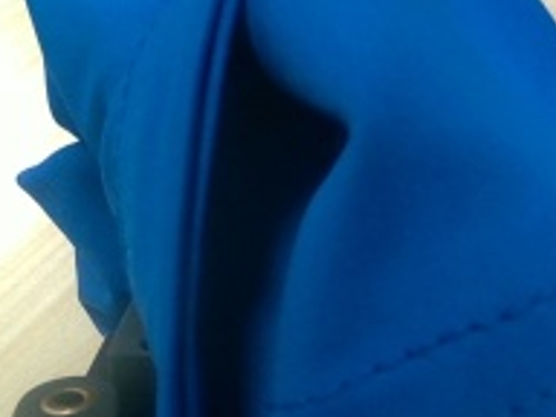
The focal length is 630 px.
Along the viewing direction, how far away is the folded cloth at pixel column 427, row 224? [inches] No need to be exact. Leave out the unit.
2
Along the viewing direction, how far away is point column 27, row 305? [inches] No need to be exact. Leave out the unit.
9
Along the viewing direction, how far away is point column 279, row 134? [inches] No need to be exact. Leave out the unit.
3
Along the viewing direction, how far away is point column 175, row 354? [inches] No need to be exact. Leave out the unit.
3
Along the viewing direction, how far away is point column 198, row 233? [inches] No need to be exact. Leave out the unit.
3
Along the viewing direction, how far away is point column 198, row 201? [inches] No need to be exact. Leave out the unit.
3
